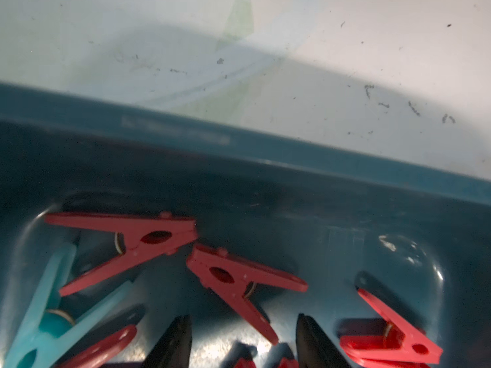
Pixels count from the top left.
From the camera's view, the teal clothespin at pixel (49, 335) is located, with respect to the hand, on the left.
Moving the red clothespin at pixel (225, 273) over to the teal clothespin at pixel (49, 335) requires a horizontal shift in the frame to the left.
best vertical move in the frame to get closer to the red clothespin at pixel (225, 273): up
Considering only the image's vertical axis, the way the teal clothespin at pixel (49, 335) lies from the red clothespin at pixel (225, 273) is down.
